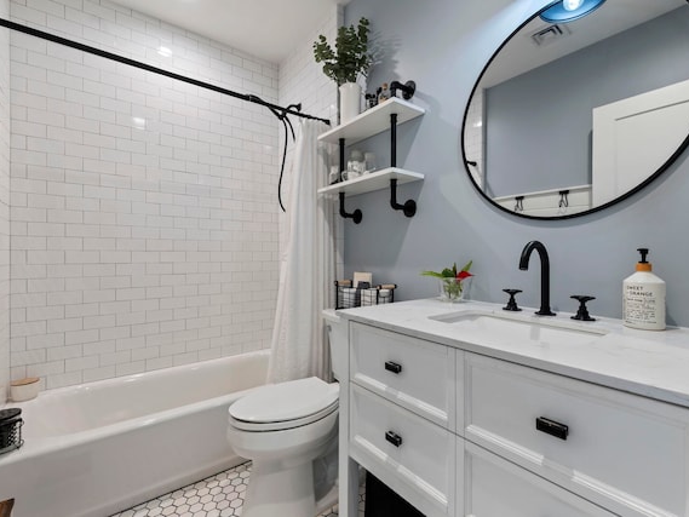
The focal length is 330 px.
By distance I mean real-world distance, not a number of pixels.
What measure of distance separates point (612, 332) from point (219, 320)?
2.41 metres

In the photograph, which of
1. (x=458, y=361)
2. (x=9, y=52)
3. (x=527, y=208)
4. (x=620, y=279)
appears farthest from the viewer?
(x=9, y=52)

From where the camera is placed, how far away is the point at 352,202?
6.97ft

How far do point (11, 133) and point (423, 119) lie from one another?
7.39 feet

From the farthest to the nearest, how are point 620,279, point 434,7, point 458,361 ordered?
point 434,7
point 620,279
point 458,361

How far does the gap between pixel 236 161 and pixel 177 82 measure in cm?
64

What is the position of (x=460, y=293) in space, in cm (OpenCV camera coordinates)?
(49, 15, 137)

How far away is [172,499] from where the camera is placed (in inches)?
65.8

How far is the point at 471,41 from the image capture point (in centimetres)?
141

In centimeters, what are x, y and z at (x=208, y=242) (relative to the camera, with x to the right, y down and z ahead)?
(-102, -12, 253)

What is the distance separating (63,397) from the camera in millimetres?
1942

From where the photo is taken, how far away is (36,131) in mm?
1981

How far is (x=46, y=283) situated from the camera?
2005 millimetres

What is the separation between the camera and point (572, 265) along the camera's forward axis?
109 cm

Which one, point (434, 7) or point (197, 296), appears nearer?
point (434, 7)

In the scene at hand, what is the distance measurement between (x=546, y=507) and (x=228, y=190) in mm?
2560

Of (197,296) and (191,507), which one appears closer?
(191,507)

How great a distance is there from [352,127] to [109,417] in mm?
2268

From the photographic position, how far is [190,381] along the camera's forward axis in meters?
2.37

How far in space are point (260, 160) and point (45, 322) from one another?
176 centimetres

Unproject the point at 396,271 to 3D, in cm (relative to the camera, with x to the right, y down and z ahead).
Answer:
(29, 7, 179)

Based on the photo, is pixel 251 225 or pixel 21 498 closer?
pixel 21 498

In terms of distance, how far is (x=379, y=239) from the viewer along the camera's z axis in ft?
6.28
